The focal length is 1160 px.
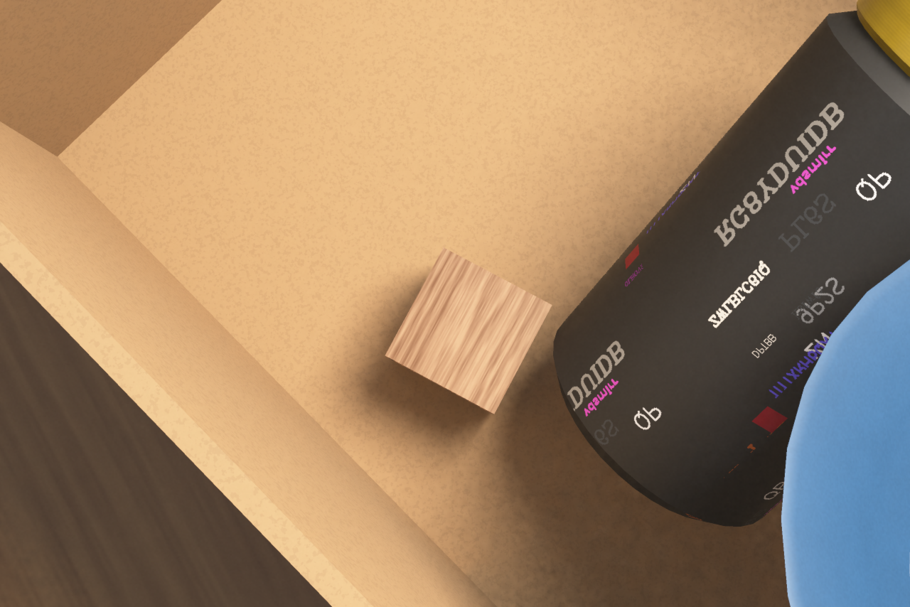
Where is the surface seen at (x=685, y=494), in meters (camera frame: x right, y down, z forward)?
(0.062, 0.052, 0.313)

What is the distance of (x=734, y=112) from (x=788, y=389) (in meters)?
0.134

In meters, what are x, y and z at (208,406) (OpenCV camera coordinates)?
(-0.052, 0.022, 0.243)

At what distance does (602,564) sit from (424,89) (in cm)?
17.0

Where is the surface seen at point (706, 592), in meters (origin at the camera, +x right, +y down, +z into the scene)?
(0.082, 0.095, 0.379)

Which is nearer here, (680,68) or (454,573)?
(454,573)

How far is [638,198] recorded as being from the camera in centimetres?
39.1

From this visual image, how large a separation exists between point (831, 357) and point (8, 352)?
27.4 centimetres

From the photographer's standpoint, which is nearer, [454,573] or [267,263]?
[454,573]

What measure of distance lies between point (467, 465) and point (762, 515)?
0.325 ft

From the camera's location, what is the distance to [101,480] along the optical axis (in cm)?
38.6

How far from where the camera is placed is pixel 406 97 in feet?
1.293

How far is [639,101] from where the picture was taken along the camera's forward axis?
39.4 centimetres

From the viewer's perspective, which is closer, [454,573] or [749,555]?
[454,573]

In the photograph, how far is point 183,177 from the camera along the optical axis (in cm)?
39.2

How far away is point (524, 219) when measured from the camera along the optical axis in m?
0.390

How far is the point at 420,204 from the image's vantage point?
391 millimetres

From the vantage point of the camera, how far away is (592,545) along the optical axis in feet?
1.248

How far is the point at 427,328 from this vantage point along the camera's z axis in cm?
35.0

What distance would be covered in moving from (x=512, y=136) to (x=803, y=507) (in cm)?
20.0

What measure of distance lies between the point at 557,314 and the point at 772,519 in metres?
0.098
